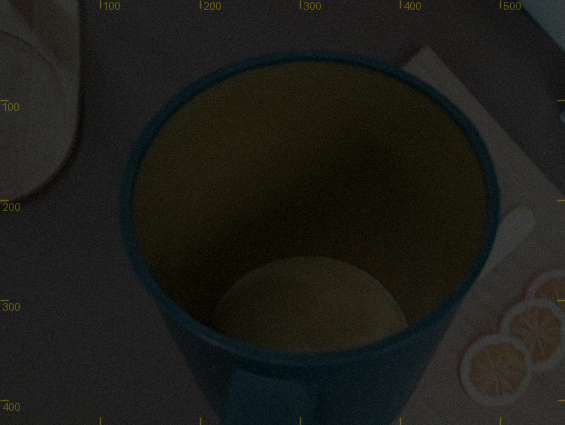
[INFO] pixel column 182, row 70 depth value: 49.8cm.
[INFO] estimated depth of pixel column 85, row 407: 46.6cm.
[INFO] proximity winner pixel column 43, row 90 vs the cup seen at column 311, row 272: The cup seen at column 311, row 272.
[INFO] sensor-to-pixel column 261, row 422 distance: 12.2cm.
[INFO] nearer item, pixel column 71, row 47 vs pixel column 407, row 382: Pixel column 407, row 382.
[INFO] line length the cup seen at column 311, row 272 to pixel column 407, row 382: 8.6cm.
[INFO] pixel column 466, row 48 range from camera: 52.9cm.
